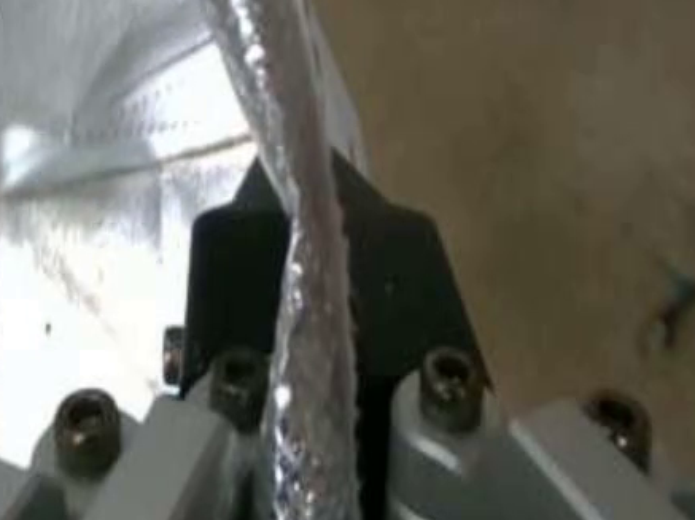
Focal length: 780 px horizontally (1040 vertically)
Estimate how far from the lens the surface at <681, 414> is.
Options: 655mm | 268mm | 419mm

655mm

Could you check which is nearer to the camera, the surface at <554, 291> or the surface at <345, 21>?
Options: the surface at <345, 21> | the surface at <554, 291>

the surface at <554, 291>

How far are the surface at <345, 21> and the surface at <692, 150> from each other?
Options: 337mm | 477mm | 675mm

337mm

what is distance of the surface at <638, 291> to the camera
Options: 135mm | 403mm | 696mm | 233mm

696mm

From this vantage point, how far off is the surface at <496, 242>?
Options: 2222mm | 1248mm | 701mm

701mm

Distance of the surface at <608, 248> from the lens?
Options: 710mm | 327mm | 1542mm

710mm

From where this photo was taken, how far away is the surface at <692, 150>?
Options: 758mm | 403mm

758mm

